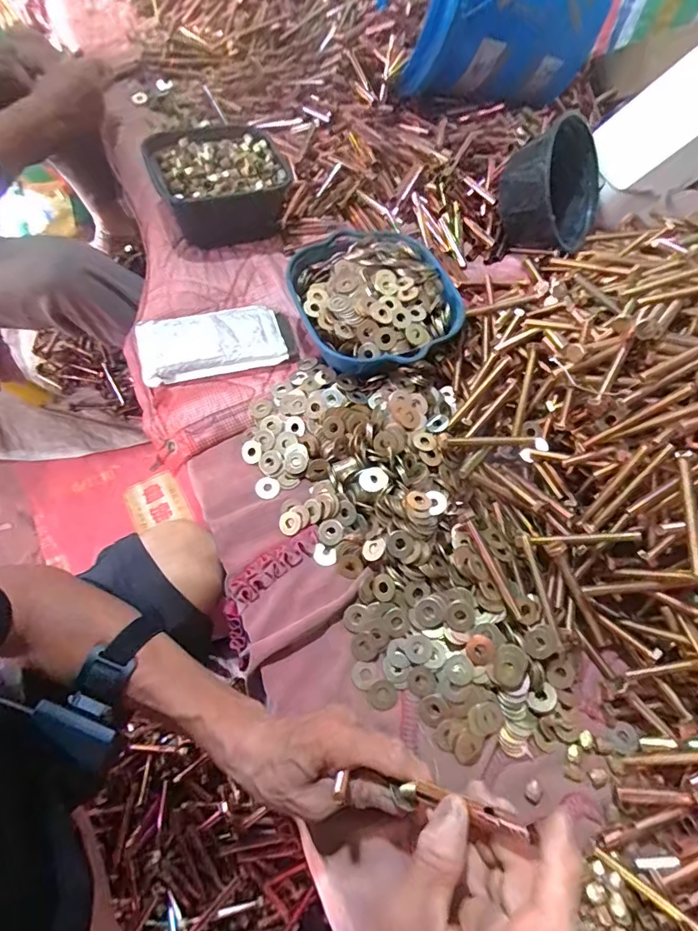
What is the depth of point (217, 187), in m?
0.59
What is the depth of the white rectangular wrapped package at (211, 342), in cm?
55.5
